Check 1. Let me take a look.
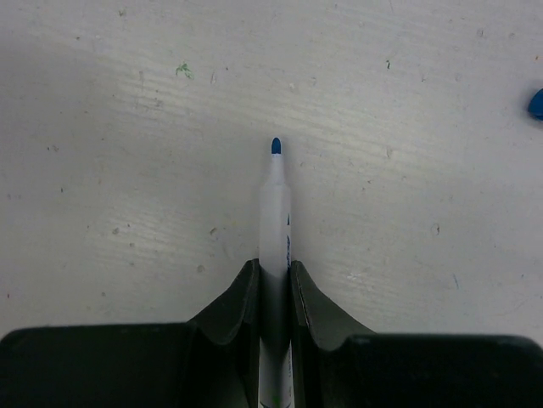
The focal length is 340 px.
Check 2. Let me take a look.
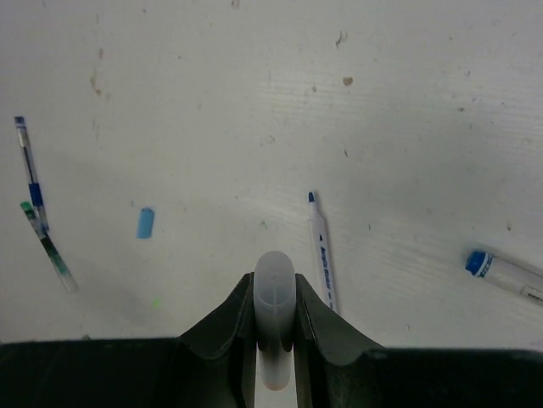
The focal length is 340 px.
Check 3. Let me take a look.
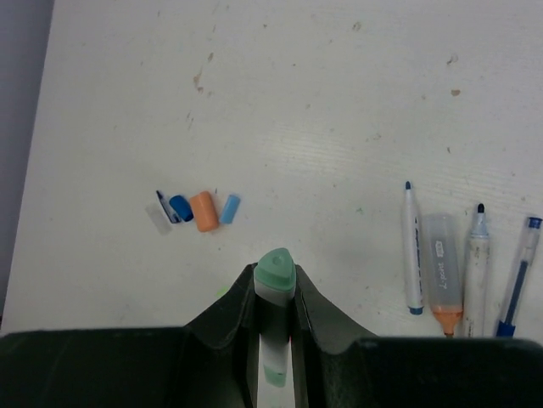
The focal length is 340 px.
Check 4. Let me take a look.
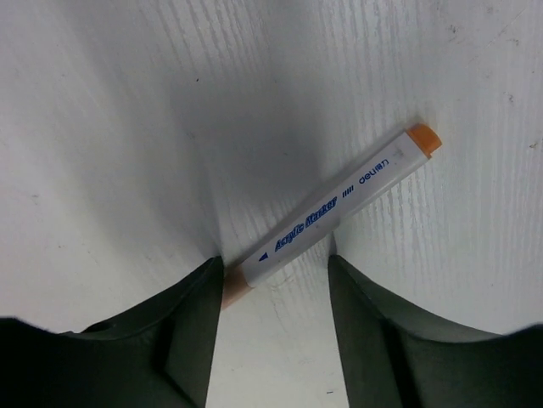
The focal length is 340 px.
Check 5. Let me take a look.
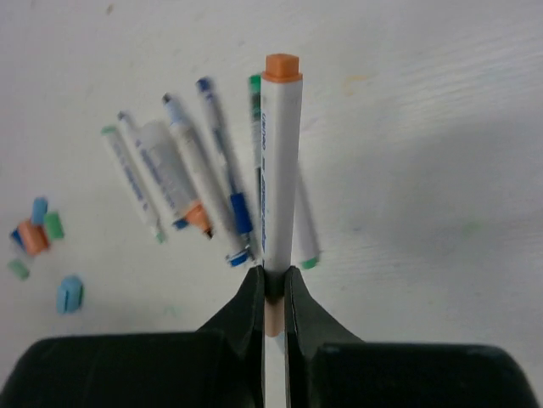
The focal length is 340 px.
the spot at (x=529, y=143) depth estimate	15.7 centimetres.
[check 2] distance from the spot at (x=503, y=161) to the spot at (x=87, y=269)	44.2 centimetres.
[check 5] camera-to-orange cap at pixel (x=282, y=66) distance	9.5 centimetres.
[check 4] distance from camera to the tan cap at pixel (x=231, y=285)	14.7 centimetres.
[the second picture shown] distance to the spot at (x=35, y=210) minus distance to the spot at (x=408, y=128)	23.2 centimetres.
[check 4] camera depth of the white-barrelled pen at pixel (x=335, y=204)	12.5 centimetres.
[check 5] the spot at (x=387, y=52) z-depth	17.8 centimetres.
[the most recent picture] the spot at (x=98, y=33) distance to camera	27.9 centimetres.
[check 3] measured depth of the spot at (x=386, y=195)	29.4 centimetres.
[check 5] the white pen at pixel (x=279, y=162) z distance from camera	11.0 centimetres.
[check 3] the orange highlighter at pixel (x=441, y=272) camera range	26.4 centimetres.
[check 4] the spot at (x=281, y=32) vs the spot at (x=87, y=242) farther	The spot at (x=87, y=242).
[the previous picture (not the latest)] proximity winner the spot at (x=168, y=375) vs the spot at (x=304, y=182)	The spot at (x=168, y=375).
